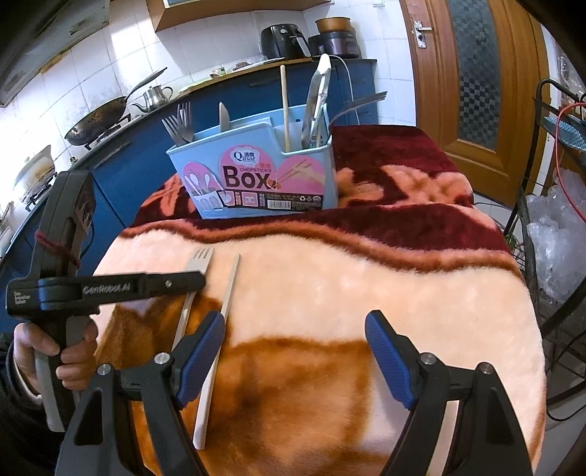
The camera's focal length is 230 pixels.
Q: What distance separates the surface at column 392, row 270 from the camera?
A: Looks like 0.168 metres.
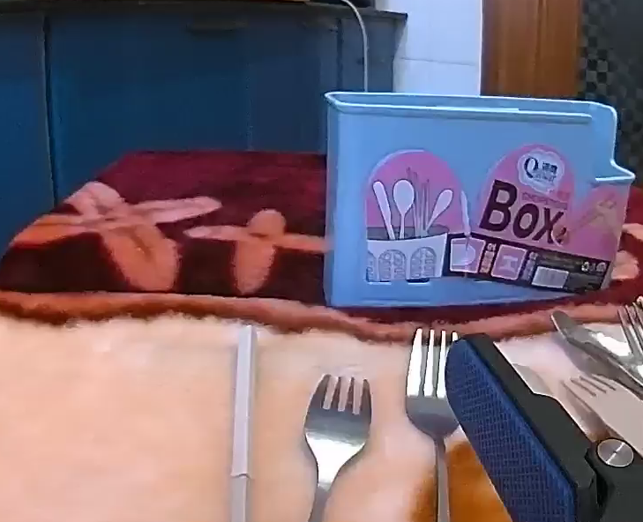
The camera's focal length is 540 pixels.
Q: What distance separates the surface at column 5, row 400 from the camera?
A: Looks like 0.192 metres.
